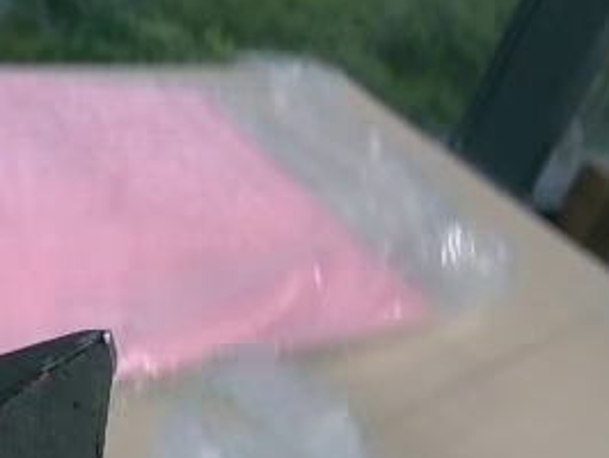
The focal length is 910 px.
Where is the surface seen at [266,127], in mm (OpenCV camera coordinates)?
(-26, -70, 642)

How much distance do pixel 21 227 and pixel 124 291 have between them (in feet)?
0.199

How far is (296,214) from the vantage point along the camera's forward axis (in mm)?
561

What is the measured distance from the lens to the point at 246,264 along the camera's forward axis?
19.68 inches

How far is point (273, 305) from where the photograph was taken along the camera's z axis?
0.484 m

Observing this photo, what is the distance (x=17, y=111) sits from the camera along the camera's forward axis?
53.6 cm

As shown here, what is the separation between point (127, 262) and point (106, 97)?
0.177 metres

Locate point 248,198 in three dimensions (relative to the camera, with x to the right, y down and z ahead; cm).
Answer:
(-3.4, -1.8, 55.7)

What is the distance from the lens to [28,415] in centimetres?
7.8

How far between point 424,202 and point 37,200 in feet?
0.900

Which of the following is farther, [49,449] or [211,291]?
[211,291]

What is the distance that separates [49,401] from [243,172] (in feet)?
1.624

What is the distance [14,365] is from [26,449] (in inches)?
0.42

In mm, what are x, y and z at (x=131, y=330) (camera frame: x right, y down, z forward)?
(-79, 48, 416)

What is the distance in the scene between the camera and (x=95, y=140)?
0.540 metres

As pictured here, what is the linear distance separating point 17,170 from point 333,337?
0.622 ft

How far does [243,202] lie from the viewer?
0.550 metres

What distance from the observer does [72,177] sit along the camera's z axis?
498 mm

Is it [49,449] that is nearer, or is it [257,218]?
[49,449]

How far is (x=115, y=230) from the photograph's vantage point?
0.474 meters
